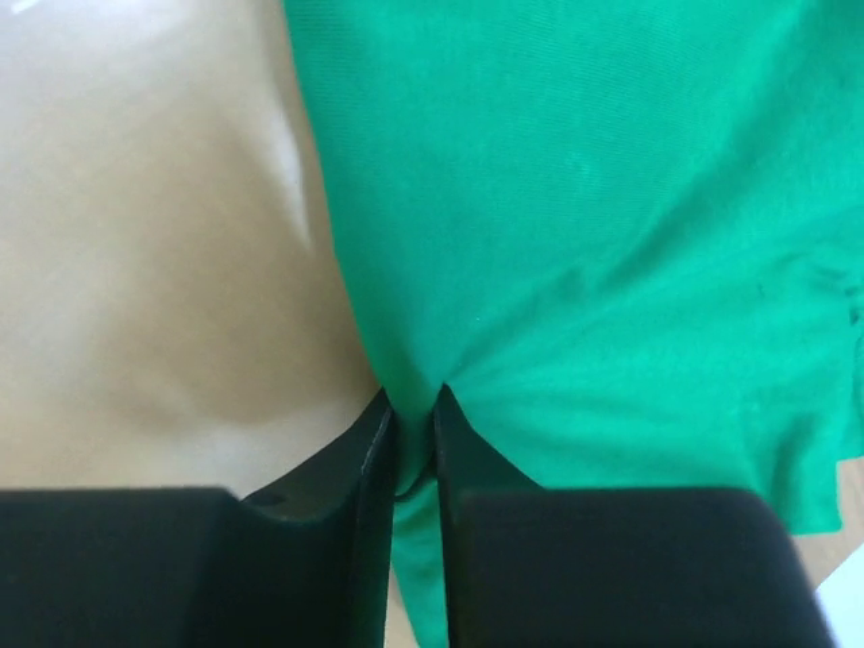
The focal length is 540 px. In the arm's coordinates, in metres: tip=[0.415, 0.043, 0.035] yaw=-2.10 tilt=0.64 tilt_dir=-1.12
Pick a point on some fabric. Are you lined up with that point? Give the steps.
Fabric: pixel (598, 216)
Spot straight below the gripper: (405, 384)
Gap right in the image ≈ 0.062 m
Gap up in the image ≈ 0.045 m
Image right, in the arm's axes = (cos(yaw), sin(yaw)) = (cos(-2.10), sin(-2.10)) = (-0.505, -0.863)
Image up, in the arm's axes = (-sin(yaw), cos(yaw)) = (0.863, -0.505)
Move = gap right × image right + gap up × image up = 0.062 × (-0.505, -0.863) + 0.045 × (0.863, -0.505) = (0.008, -0.076) m
New position = tip + move = (0.415, 0.043) + (0.008, -0.076) = (0.423, -0.033) m
Distance to move = √(0.008² + (-0.076)²) = 0.076 m
Lined up (within 0.02 m)? 0.076 ≥ 0.02, so no
